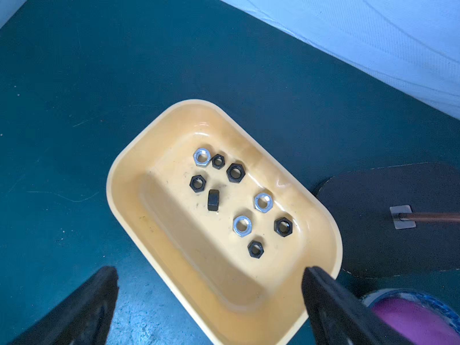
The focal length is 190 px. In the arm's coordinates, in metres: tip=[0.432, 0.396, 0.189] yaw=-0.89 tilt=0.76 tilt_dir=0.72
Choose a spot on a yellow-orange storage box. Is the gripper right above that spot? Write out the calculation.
Yellow-orange storage box: pixel (193, 247)
Where the gripper would land: (210, 249)
Offset right in the image: about -0.022 m
Offset up in the image: about 0.001 m
Image right, in the arm's axes = (cos(yaw), sin(yaw)) = (cos(-0.89), sin(-0.89)) = (0.629, -0.777)
Image up, in the arm's axes = (-sin(yaw), cos(yaw)) = (0.777, 0.629)
Move = offset right * image right + offset up * image up = -0.022 * (0.629, -0.777) + 0.001 * (0.777, 0.629) = (-0.013, 0.018) m
Goal = tip + move = (0.432, 0.396) + (-0.013, 0.018) = (0.419, 0.414) m
Length of the move = sqrt((-0.013)^2 + 0.018^2) = 0.022 m
Lined up (within 0.02 m)? 0.022 >= 0.02, so no
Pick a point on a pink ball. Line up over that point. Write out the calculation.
Pink ball: pixel (414, 323)
Where the gripper would land: (210, 249)
Offset right in the image: about 0.181 m
Offset up in the image: about -0.051 m
Image right, in the arm's axes = (cos(yaw), sin(yaw)) = (cos(-0.89), sin(-0.89)) = (0.629, -0.777)
Image up, in the arm's axes = (-sin(yaw), cos(yaw)) = (0.777, 0.629)
Move = offset right * image right + offset up * image up = 0.181 * (0.629, -0.777) + (-0.051) * (0.777, 0.629) = (0.074, -0.173) m
Goal = tip + move = (0.432, 0.396) + (0.074, -0.173) = (0.506, 0.223) m
Length of the move = sqrt(0.074^2 + (-0.173)^2) = 0.188 m
Lined up before moving (within 0.02 m)? 0.188 >= 0.02, so no
